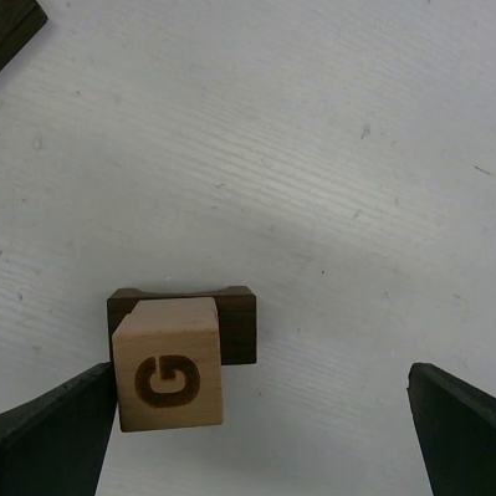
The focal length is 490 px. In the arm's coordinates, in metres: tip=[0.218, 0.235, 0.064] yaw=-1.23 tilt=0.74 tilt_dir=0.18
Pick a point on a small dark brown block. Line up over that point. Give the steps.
Small dark brown block: pixel (234, 301)
Spot straight below the gripper: (249, 331)
Gap right in the picture ~ -0.006 m
Gap up in the picture ~ 0.013 m
Picture right, in the arm's axes = (cos(yaw), sin(yaw)) = (cos(-1.23), sin(-1.23)) = (0.334, -0.942)
Picture up, in the arm's axes = (-sin(yaw), cos(yaw)) = (0.942, 0.334)
Move = gap right * picture right + gap up * picture up = -0.006 * (0.334, -0.942) + 0.013 * (0.942, 0.334) = (0.010, 0.010) m
Goal = tip + move = (0.218, 0.235) + (0.010, 0.010) = (0.228, 0.245) m
Distance to move = sqrt(0.010**2 + 0.010**2) = 0.014 m
Lined up before the move (within 0.02 m)? 0.014 < 0.02, so yes
